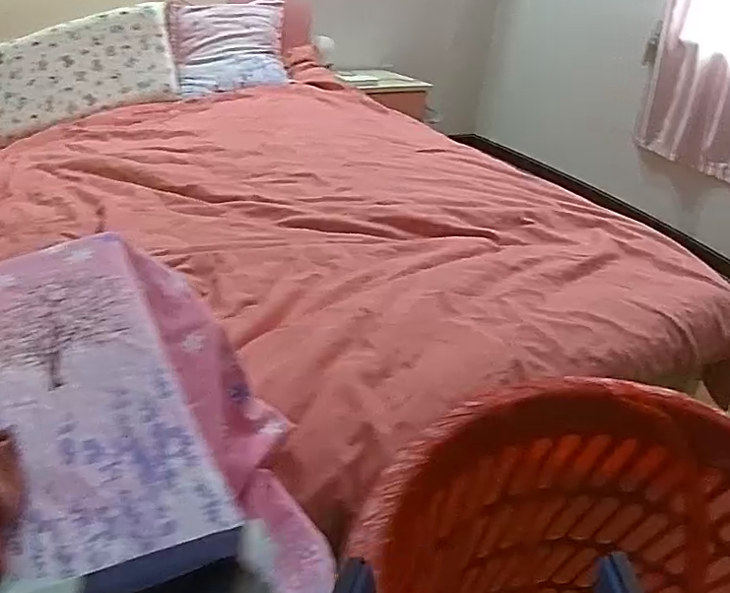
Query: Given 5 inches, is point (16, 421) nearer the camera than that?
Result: No
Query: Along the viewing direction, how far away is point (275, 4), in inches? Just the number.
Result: 85.1
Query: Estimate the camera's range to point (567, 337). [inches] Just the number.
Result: 31.3
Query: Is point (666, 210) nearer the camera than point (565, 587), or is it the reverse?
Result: point (565, 587)
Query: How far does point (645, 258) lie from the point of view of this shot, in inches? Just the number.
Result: 41.7
